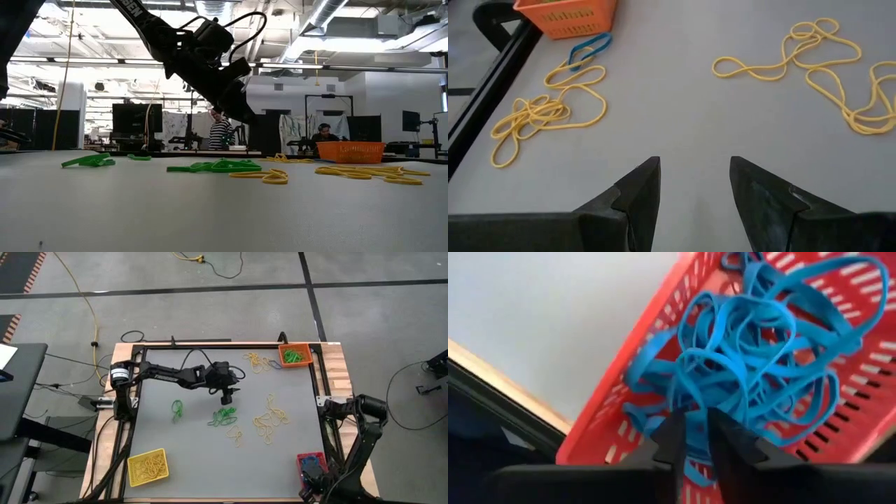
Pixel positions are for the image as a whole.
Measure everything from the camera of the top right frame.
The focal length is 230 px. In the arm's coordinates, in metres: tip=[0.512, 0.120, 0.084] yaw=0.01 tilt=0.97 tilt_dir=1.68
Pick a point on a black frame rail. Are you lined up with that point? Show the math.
Black frame rail: at (490, 70)
Going straight down, the gripper lands at: (702, 213)
Offset right in the image ≈ -0.255 m
Offset up in the image ≈ 0.178 m
Image right, in the arm's axes = (cos(yaw), sin(yaw)) = (cos(0.01), sin(0.01)) = (1.000, 0.010)
Image up, in the arm's axes = (-sin(yaw), cos(yaw)) = (-0.010, 1.000)
Move = offset right × image right + offset up × image up = -0.255 × (1.000, 0.010) + 0.178 × (-0.010, 1.000) = (-0.257, 0.175) m
Target = tip + move = (0.512, 0.120) + (-0.257, 0.175) = (0.255, 0.295) m
Distance to move = √((-0.257)² + 0.175²) = 0.311 m
Lined up (within 0.02 m)? 0.311 ≥ 0.02, so no
